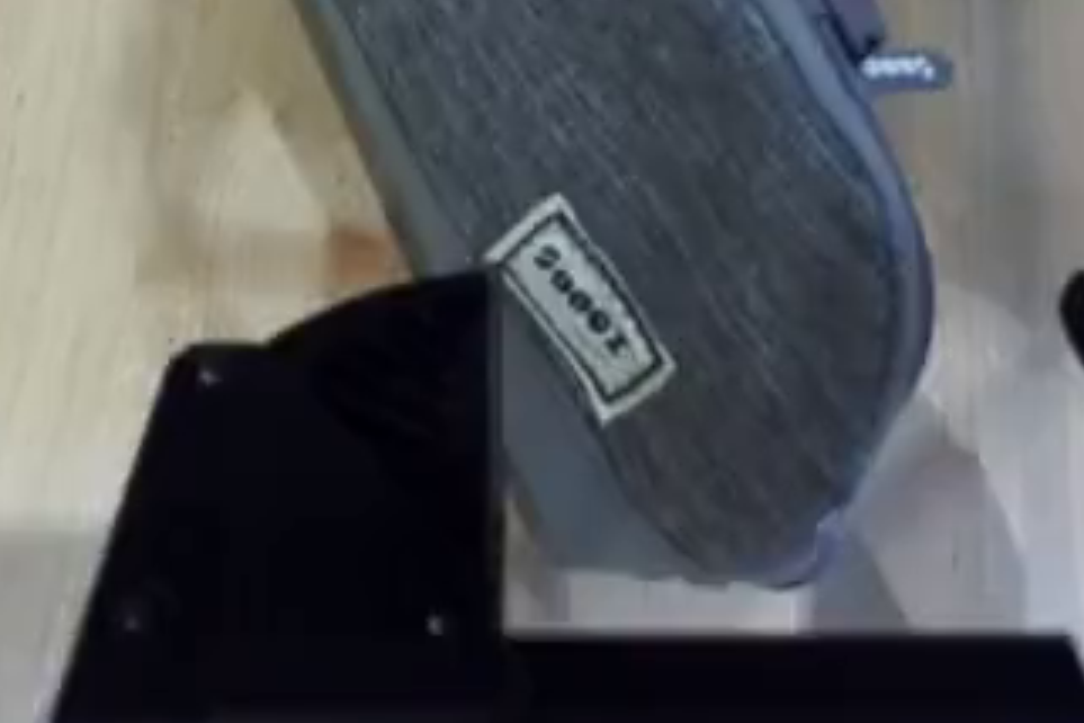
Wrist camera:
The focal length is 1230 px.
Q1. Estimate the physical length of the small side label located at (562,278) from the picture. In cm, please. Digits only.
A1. 3.7

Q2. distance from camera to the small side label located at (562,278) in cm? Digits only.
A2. 21.3

